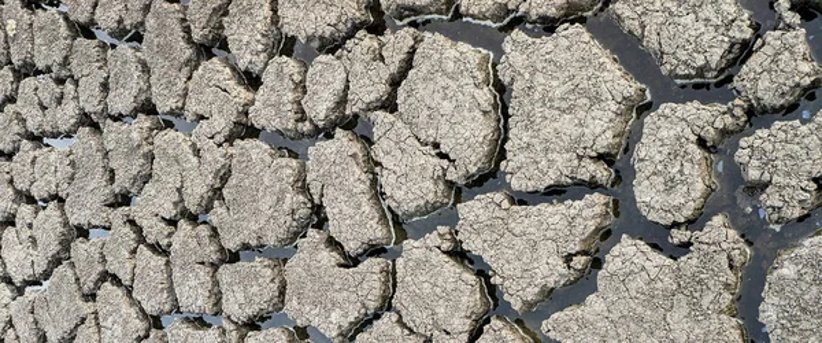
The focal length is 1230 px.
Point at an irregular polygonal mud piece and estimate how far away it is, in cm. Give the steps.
Position in the image: (565, 110)
Opposite edges: (561, 185), (567, 25)
Apparent size = sqrt((567 - 561)^2 + (185 - 25)^2) = 160 px
Physical size: about 45.0 cm
Distance from the camera = focal length * physical size / apparent size = 1230 * 45.0 / 160 = 345.9 cm
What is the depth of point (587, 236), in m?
3.409
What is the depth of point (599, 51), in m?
3.401
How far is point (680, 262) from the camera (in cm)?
324.8
